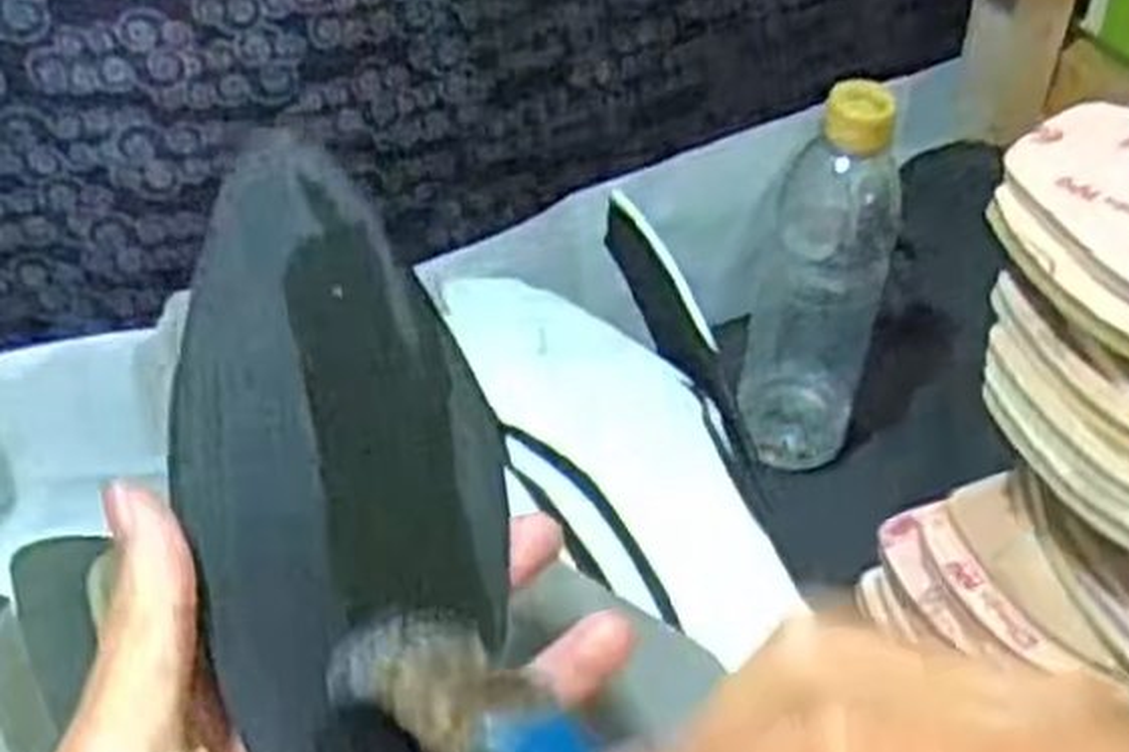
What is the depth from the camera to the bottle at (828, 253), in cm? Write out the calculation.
Opposite edges: (872, 80), (772, 470)
Actual size parallel to the image plane ≈ 18.7 cm
Size in the image = √((872 - 772)² + (470 - 80)²) = 403 px
Focal length ≈ 1400 px
Depth = focal length · actual size / size in the image = 1400 · 18.7 / 403 = 65.0 cm
